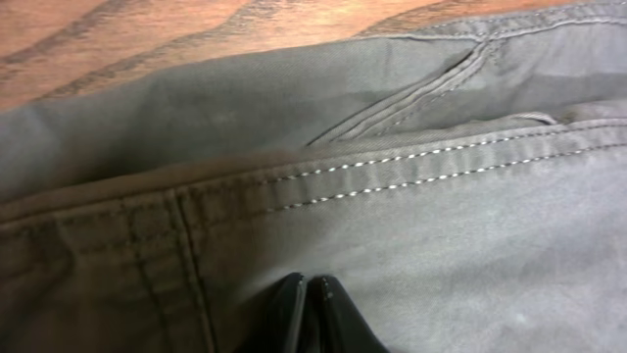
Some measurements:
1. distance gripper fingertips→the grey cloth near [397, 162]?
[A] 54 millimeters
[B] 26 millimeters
[A]
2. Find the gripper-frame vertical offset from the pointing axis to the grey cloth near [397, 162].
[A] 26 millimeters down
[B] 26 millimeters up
[B]
